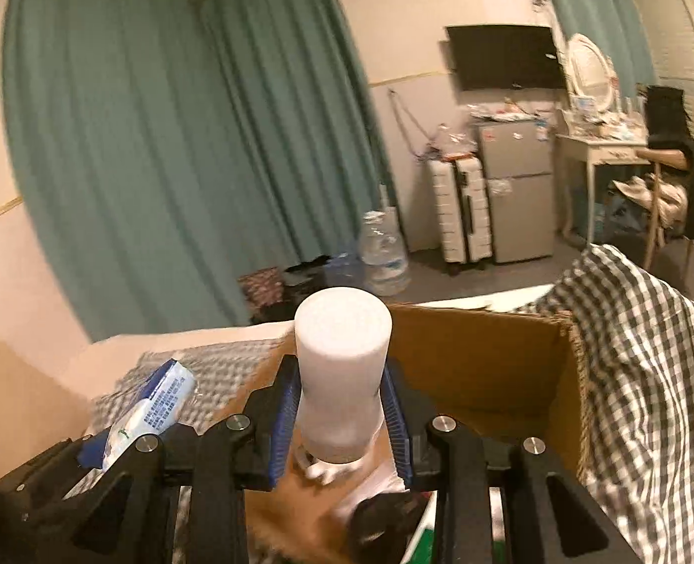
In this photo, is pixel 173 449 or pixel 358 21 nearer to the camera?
pixel 173 449

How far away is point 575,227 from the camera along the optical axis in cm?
158.6

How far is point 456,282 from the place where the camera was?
164.0cm

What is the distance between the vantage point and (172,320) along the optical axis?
3.945 feet

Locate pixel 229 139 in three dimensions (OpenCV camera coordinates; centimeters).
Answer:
(-78.1, -95.4, 179.7)

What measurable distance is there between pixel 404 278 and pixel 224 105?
1.655 m

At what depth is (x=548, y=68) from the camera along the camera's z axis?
4.051 ft

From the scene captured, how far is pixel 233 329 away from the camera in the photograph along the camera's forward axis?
2.008 feet

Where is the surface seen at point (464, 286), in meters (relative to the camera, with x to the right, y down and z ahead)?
(0.631, 0.025, 1.580)

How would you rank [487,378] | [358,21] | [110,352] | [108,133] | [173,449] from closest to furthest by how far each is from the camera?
[173,449] < [487,378] < [110,352] < [108,133] < [358,21]

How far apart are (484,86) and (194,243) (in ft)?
6.078

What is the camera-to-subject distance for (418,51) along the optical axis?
1.456 meters

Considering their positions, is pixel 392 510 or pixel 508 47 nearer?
pixel 392 510

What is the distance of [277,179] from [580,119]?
2067 mm

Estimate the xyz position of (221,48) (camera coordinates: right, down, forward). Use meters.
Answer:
(-0.878, -1.657, 1.583)

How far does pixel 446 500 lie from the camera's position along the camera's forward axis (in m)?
0.053

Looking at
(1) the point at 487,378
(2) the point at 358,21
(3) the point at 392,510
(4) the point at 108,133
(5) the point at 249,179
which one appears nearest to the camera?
(3) the point at 392,510

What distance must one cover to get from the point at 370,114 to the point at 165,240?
54.63 inches

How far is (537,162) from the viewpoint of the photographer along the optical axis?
1.328 m

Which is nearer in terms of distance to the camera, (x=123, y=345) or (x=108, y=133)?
(x=123, y=345)

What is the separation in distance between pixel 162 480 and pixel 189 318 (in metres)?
1.425

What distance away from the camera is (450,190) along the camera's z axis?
1476 millimetres

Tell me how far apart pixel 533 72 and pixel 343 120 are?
50.79 inches
